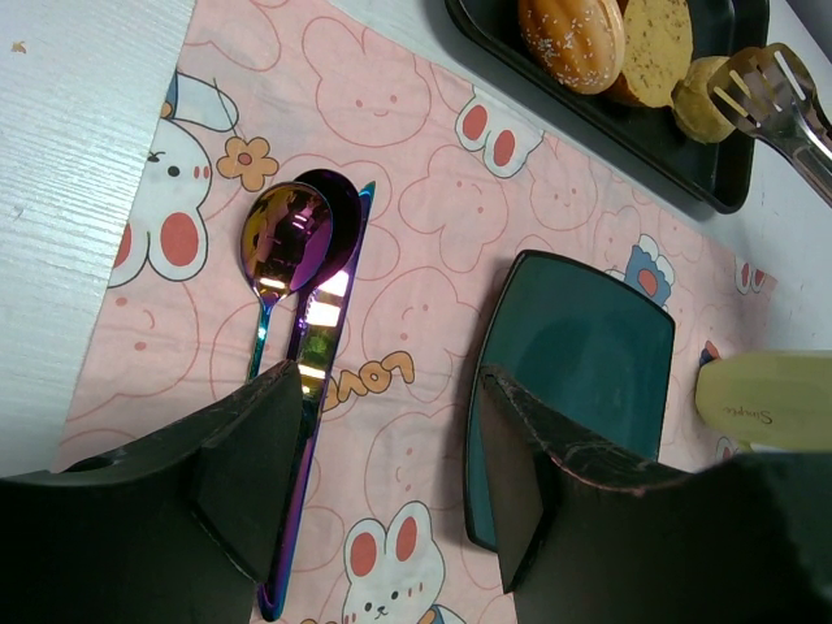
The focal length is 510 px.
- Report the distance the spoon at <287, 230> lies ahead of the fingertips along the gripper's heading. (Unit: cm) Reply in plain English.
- The fingertips would draw level with the spoon at <287, 230> after a forward move of 8.3 cm.
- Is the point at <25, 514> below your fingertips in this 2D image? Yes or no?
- Yes.
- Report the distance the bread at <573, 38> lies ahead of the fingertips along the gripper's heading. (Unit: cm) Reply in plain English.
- The fingertips would draw level with the bread at <573, 38> after a forward move of 22.6 cm.
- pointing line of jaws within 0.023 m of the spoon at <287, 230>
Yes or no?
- no
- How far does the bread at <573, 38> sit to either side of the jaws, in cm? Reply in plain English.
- Compared with the fingertips, the bread at <573, 38> sits off to the side by 10.0 cm right.
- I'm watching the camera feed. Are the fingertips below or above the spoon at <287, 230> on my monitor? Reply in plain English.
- The fingertips appear below the spoon at <287, 230> in the camera image.
